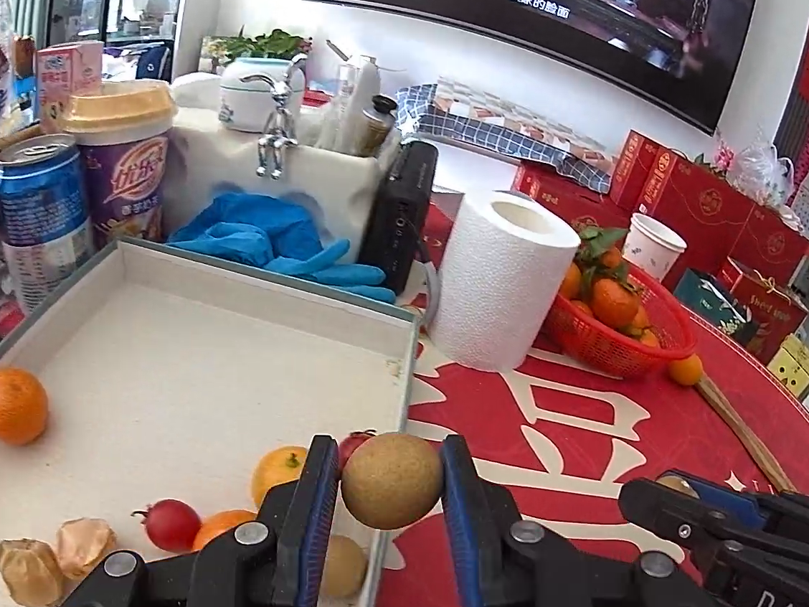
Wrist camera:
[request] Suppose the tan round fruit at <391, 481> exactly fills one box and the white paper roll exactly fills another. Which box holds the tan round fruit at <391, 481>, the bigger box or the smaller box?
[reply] The smaller box
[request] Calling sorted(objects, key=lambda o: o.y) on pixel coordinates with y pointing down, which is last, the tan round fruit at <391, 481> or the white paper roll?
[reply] The tan round fruit
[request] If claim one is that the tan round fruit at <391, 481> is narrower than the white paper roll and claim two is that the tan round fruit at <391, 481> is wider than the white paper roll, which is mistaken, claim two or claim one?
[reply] Claim two
